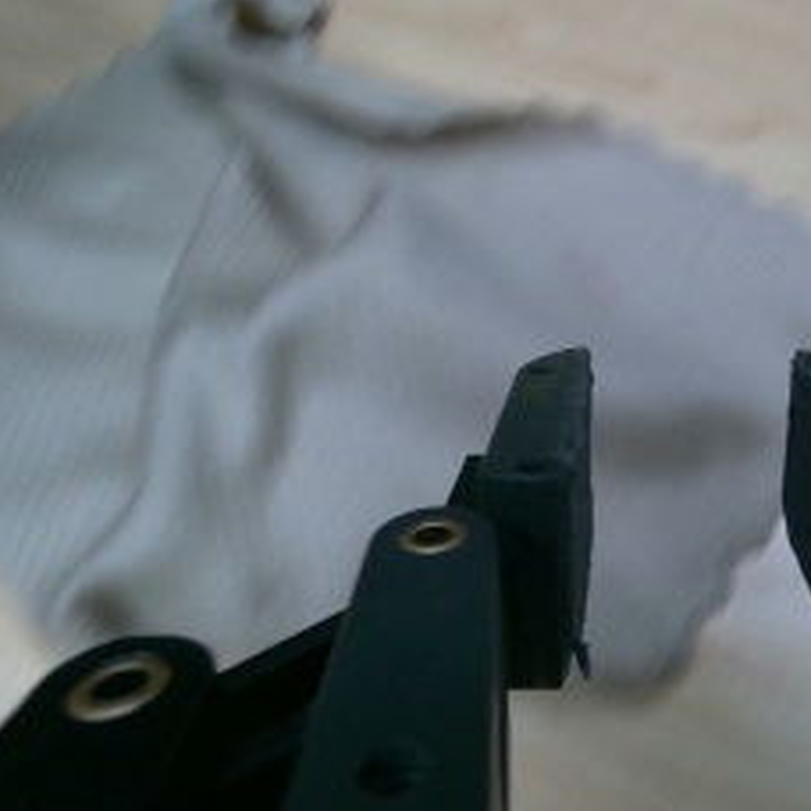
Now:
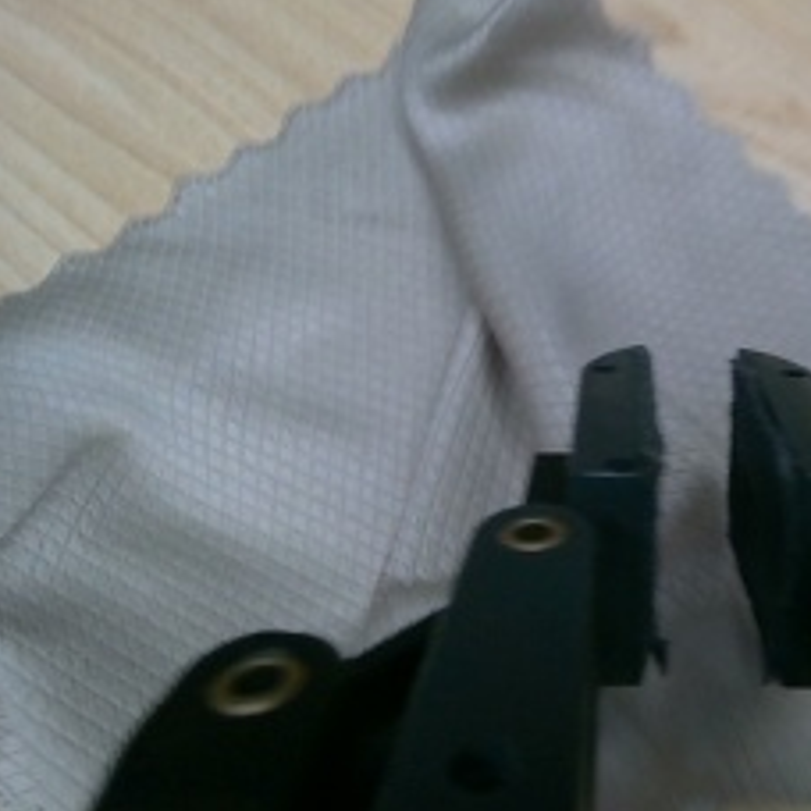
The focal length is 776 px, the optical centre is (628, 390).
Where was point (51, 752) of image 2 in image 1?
out of view
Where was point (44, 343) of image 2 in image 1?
out of view
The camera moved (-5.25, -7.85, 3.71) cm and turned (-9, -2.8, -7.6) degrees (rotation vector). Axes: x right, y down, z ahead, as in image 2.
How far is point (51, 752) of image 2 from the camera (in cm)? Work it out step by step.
Match in image 1: out of view, so can't triangulate
Estimated depth ≈ 10.6 cm
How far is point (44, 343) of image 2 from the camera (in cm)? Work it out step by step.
Match in image 1: out of view, so can't triangulate
Estimated depth ≈ 15.3 cm
